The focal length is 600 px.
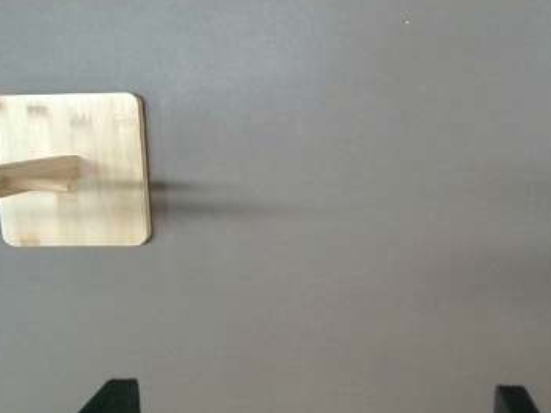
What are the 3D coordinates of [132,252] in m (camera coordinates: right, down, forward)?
(-0.151, 0.049, 0.671)

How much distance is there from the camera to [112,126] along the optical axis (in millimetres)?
642

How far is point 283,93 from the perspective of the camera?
2.018 ft

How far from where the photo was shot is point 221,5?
612 mm

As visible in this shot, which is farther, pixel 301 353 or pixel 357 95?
pixel 301 353

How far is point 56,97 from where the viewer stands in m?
0.647

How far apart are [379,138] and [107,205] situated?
0.958 feet

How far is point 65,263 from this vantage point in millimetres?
687

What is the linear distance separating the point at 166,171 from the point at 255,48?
0.158 m

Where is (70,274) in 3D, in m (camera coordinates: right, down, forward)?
(-0.220, 0.073, 0.688)

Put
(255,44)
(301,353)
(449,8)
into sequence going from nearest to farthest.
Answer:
(449,8), (255,44), (301,353)

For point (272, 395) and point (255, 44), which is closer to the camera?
point (255, 44)

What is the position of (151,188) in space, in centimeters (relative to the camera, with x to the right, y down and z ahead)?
(-12.9, -1.9, 65.6)

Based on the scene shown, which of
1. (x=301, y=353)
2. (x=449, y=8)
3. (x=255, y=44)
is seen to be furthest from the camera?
(x=301, y=353)

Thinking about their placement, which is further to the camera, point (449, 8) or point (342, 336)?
point (342, 336)

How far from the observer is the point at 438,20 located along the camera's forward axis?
57.6 centimetres

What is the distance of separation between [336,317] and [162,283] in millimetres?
191

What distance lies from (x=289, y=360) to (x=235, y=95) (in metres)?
0.289

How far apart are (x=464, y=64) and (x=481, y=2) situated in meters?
0.062

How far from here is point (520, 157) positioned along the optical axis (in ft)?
1.912

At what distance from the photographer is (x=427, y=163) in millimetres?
600

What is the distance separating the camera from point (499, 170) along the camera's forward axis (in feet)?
1.931

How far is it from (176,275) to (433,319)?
11.00 inches
